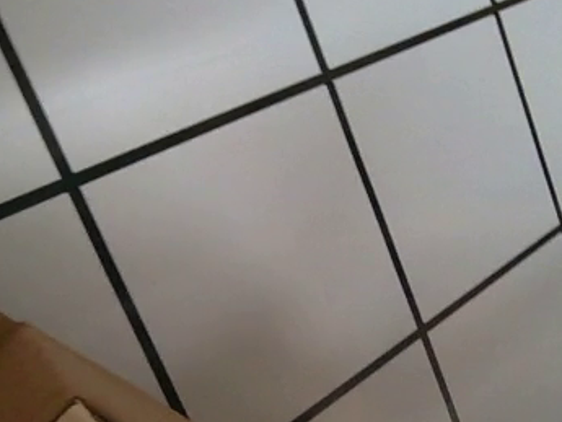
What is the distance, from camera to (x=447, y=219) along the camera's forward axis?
10.18 inches

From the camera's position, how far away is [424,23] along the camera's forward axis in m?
0.262

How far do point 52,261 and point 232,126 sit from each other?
0.071 metres

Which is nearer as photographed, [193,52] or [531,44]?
[193,52]

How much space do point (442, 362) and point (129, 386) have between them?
0.430 feet

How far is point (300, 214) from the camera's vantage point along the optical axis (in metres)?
0.219

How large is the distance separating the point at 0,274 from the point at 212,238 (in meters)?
0.064

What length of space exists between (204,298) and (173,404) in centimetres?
3.3

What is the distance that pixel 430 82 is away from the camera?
260 millimetres

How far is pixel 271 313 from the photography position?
208mm

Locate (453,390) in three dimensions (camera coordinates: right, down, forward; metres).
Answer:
(0.068, 0.070, 0.251)

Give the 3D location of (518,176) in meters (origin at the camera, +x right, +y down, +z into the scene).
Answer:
(0.102, -0.014, 0.286)

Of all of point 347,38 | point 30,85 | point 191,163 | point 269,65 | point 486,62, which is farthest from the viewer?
point 486,62

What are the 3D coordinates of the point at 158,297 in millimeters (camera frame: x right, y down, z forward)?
(-36, 25, 187)

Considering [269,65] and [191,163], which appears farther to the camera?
[269,65]

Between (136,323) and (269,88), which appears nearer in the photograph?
(136,323)

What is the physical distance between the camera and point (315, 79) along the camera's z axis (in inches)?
8.99

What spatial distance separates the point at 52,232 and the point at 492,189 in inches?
7.17

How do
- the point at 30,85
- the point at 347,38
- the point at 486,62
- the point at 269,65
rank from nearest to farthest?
1. the point at 30,85
2. the point at 269,65
3. the point at 347,38
4. the point at 486,62

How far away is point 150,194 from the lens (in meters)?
0.189

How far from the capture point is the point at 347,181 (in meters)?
0.232

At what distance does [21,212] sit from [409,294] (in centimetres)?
14.3

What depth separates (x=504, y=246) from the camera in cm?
27.6
